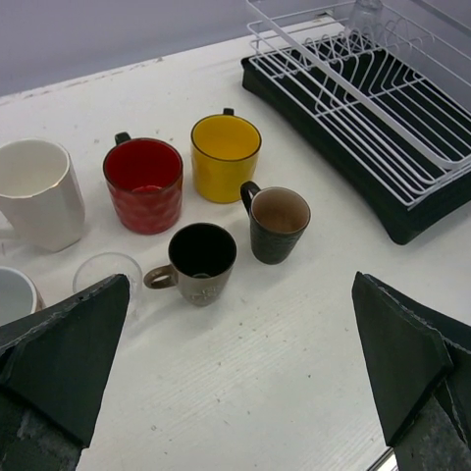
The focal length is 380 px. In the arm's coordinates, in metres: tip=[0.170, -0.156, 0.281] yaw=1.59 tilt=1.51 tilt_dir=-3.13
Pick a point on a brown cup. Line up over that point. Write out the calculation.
Brown cup: pixel (203, 249)
Going straight down, the gripper lands at: (213, 439)
Error right in the image ≈ -0.024 m
Error up in the image ≈ 0.173 m
Image right, in the arm's axes = (cos(yaw), sin(yaw)) = (cos(1.59), sin(1.59)) = (-0.019, 1.000)
Image up, in the arm's axes = (-sin(yaw), cos(yaw)) = (-1.000, -0.019)
Move = error right × image right + error up × image up = -0.024 × (-0.019, 1.000) + 0.173 × (-1.000, -0.019) = (-0.173, -0.027) m
New position = tip + move = (0.170, -0.156) + (-0.173, -0.027) = (-0.003, -0.183) m
Length of the move = √((-0.173)² + (-0.027)²) = 0.175 m
Lined up already (within 0.02 m)? 0.175 ≥ 0.02, so no
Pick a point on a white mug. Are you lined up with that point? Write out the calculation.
White mug: pixel (26, 177)
Going straight down, the gripper lands at: (213, 439)
Error right in the image ≈ -0.217 m
Error up in the image ≈ 0.228 m
Image right, in the arm's axes = (cos(yaw), sin(yaw)) = (cos(1.59), sin(1.59)) = (-0.019, 1.000)
Image up, in the arm's axes = (-sin(yaw), cos(yaw)) = (-1.000, -0.019)
Move = error right × image right + error up × image up = -0.217 × (-0.019, 1.000) + 0.228 × (-1.000, -0.019) = (-0.224, -0.221) m
New position = tip + move = (0.170, -0.156) + (-0.224, -0.221) = (-0.054, -0.377) m
Length of the move = √((-0.224)² + (-0.221)²) = 0.315 m
Lined up (within 0.02 m)? 0.315 ≥ 0.02, so no
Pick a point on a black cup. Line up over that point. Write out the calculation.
Black cup: pixel (279, 213)
Going straight down, the gripper lands at: (213, 439)
Error right in the image ≈ 0.062 m
Error up in the image ≈ 0.235 m
Image right, in the arm's axes = (cos(yaw), sin(yaw)) = (cos(1.59), sin(1.59)) = (-0.019, 1.000)
Image up, in the arm's axes = (-sin(yaw), cos(yaw)) = (-1.000, -0.019)
Move = error right × image right + error up × image up = 0.062 × (-0.019, 1.000) + 0.235 × (-1.000, -0.019) = (-0.236, 0.058) m
New position = tip + move = (0.170, -0.156) + (-0.236, 0.058) = (-0.066, -0.098) m
Length of the move = √((-0.236)² + 0.058²) = 0.243 m
Lined up already (within 0.02 m)? 0.243 ≥ 0.02, so no
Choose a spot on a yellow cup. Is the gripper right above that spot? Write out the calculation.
Yellow cup: pixel (225, 141)
Going straight down, the gripper lands at: (213, 439)
Error right in the image ≈ -0.009 m, after correcting for the viewing angle (in raw pixels, the point is right of the landing spot)
Error up in the image ≈ 0.355 m
Image right, in the arm's axes = (cos(yaw), sin(yaw)) = (cos(1.59), sin(1.59)) = (-0.019, 1.000)
Image up, in the arm's axes = (-sin(yaw), cos(yaw)) = (-1.000, -0.019)
Move = error right × image right + error up × image up = -0.009 × (-0.019, 1.000) + 0.355 × (-1.000, -0.019) = (-0.355, -0.016) m
New position = tip + move = (0.170, -0.156) + (-0.355, -0.016) = (-0.185, -0.172) m
Length of the move = √((-0.355)² + (-0.016)²) = 0.355 m
Lined up (within 0.02 m)? 0.355 ≥ 0.02, so no
